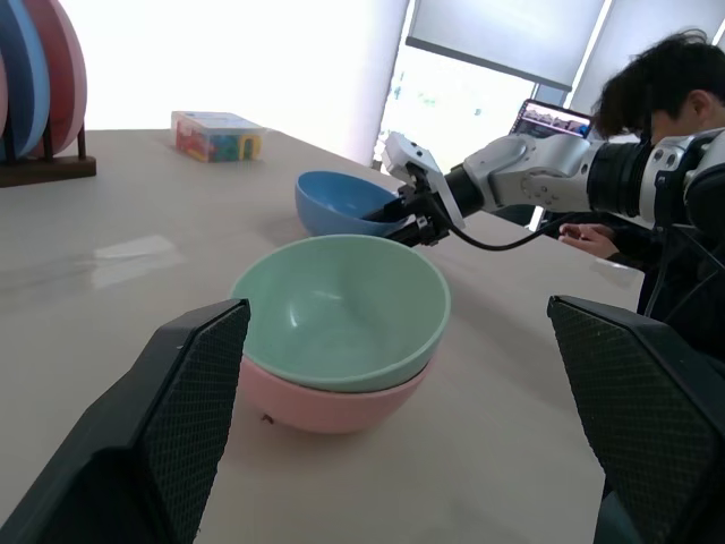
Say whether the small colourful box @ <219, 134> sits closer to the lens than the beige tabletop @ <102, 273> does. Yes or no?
no
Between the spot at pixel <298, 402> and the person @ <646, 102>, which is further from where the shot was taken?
person @ <646, 102>
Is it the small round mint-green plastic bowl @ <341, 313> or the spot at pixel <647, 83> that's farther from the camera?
spot at pixel <647, 83>
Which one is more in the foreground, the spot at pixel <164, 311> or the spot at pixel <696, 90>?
spot at pixel <164, 311>
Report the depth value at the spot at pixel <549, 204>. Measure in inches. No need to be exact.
16
